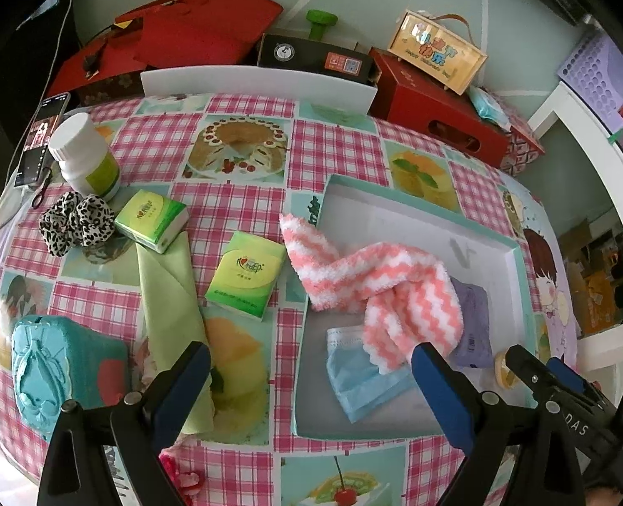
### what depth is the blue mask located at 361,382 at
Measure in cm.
17.2 cm

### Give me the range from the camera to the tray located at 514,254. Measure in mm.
285 mm

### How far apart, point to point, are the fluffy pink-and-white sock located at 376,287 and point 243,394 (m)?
0.134 m

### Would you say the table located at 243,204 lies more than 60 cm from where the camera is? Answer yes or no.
no

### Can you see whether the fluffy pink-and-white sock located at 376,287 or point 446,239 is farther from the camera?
point 446,239

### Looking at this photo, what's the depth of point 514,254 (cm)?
28.6 cm

